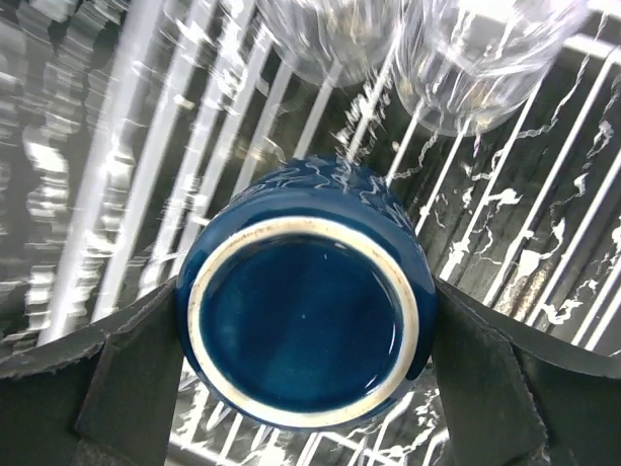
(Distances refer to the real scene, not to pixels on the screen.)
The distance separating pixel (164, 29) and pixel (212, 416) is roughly 0.303 m.
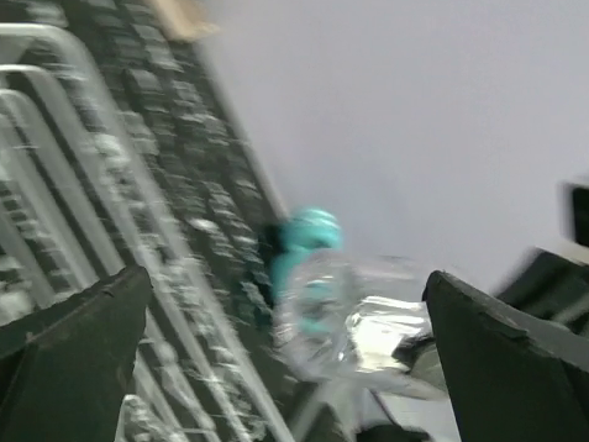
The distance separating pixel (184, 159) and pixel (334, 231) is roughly 0.231 m.
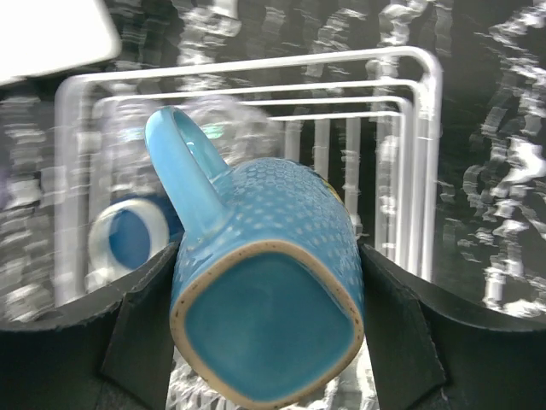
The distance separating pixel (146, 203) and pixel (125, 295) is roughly 0.219 m.
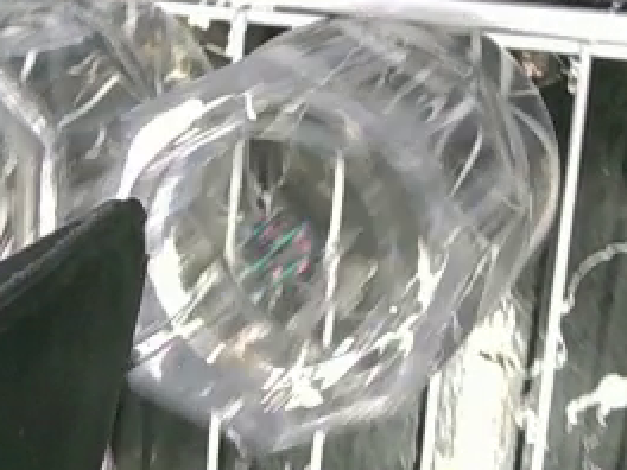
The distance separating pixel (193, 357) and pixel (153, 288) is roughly 0.013 m.
